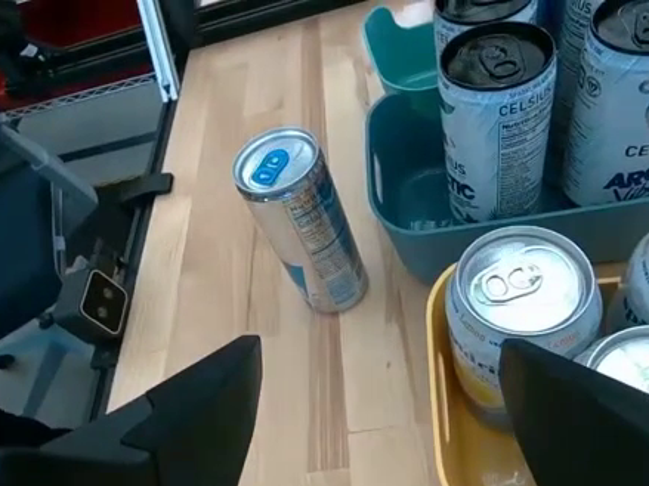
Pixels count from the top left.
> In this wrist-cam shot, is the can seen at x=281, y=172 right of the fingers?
No.
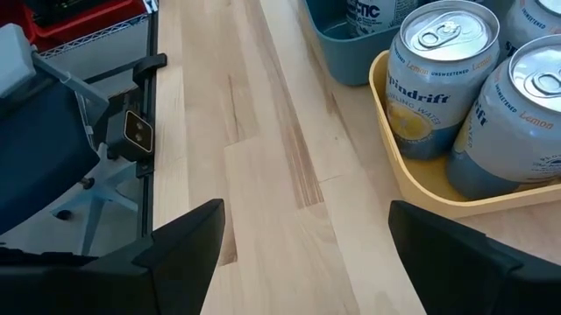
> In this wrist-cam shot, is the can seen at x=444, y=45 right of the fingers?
Yes.
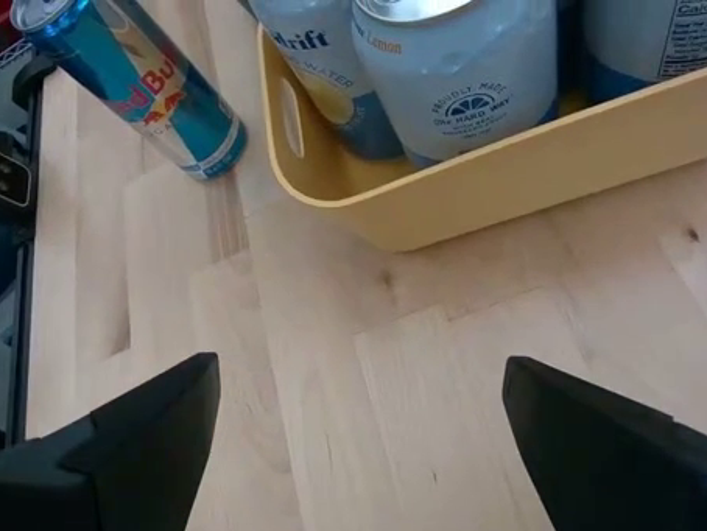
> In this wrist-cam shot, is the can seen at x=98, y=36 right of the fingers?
No.
